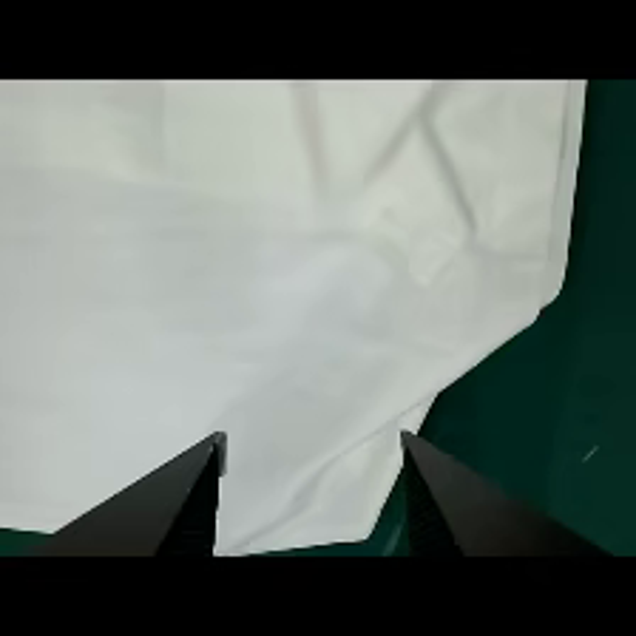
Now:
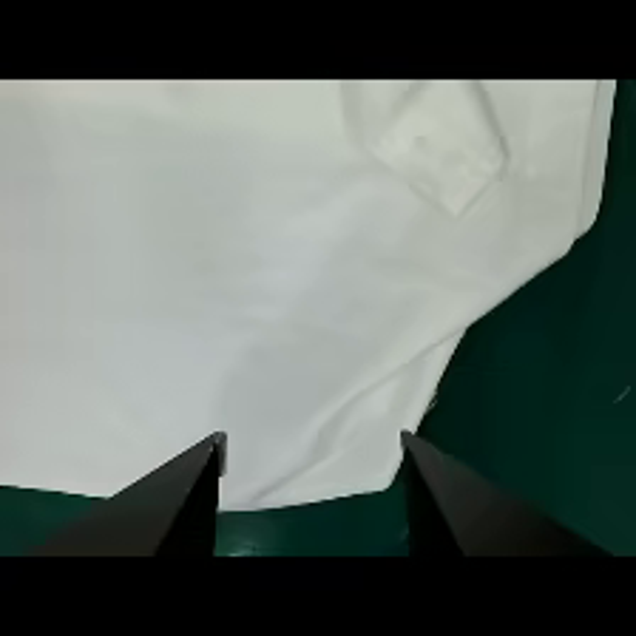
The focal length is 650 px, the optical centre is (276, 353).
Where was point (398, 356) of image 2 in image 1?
[374, 416]
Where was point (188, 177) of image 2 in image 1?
[166, 244]
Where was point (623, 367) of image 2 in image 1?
[590, 428]
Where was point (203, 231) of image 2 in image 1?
[182, 295]
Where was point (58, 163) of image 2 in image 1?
[38, 229]
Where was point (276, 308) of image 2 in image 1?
[255, 368]
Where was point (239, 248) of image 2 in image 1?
[218, 312]
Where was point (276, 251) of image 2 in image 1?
[254, 315]
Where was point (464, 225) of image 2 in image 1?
[435, 295]
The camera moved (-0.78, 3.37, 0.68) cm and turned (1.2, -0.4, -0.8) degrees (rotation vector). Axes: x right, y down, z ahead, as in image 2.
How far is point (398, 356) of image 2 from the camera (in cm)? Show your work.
In image 1: (374, 416)
Lens distortion: small
With the camera's turn undone = (374, 416) rotated by (-1.2, 0.4, 0.8) degrees = (378, 431)
Disparity in y = 431 - 356 = 75 px
Pixels from centre = 431 - 353 = 78 px
Depth = (focal length * move down - pixels from centre * move ahead) / disparity = (650 * 3.37 - 78 * 0.68) / 75 = (2190.5 - 53.04) / 75 = 2137.46 / 75 = 28.5 cm
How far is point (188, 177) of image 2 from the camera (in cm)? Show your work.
In image 1: (166, 244)
Lens distortion: small
With the camera's turn undone = (166, 244) rotated by (-1.2, 0.4, 0.8) degrees = (172, 257)
Disparity in y = 257 - 177 = 80 px
Pixels from centre = 257 - 353 = -96 px
Depth = (focal length * move down - pixels from centre * move ahead) / disparity = (650 * 3.37 - (-96) * 0.68) / 80 = (2190.5 - (-65.28)) / 80 = 2255.78 / 80 = 28.2 cm
